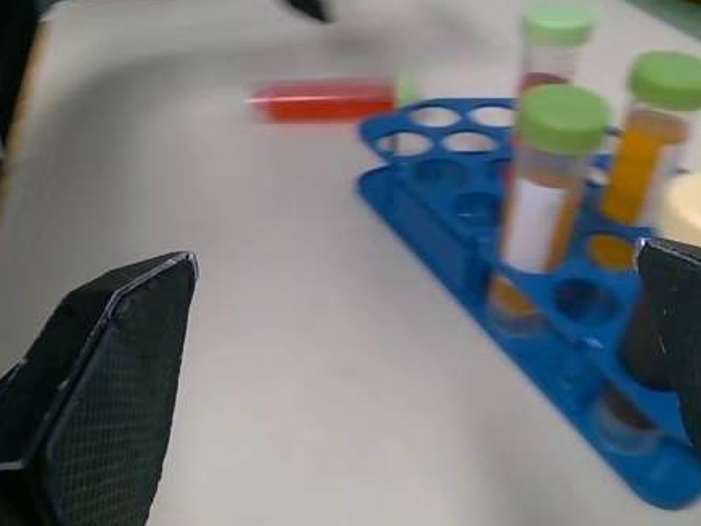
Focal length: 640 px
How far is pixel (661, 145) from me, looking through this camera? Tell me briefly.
Approximately 26.7cm.
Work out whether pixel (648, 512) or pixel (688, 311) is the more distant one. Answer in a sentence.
Pixel (648, 512) is further away.
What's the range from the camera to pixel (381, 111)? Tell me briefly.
Maybe 43.7cm.
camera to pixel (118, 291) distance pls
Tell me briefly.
Depth: 7.7cm.
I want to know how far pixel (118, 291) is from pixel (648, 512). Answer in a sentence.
My estimate is 22.6cm.
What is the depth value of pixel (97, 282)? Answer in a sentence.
I'd estimate 8.2cm.
